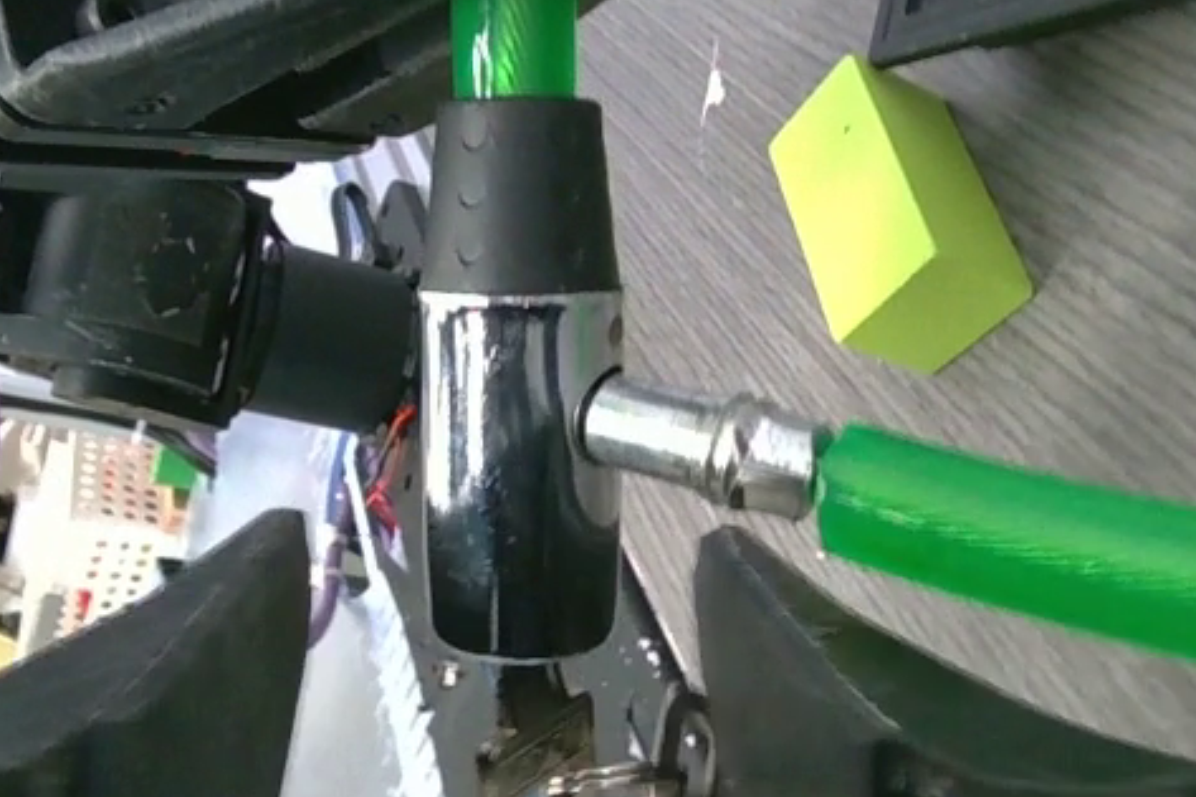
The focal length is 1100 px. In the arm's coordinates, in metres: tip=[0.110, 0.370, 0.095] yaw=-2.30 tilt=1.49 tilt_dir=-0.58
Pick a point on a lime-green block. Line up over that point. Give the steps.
Lime-green block: pixel (916, 269)
Spot straight below the gripper: (934, 634)
Offset right in the picture ≈ 0.032 m
Offset up in the picture ≈ 0.045 m
Picture right, in the arm's axes = (cos(yaw), sin(yaw)) = (cos(-2.30), sin(-2.30)) = (-0.666, -0.746)
Picture up, in the arm's axes = (-sin(yaw), cos(yaw)) = (0.746, -0.666)
Move = offset right * picture right + offset up * picture up = 0.032 * (-0.666, -0.746) + 0.045 * (0.746, -0.666) = (0.012, -0.054) m
New position = tip + move = (0.110, 0.370) + (0.012, -0.054) = (0.122, 0.316) m
Distance to move = sqrt(0.012^2 + (-0.054)^2) = 0.055 m
Lined up before moving (within 0.02 m)? 0.055 >= 0.02, so no
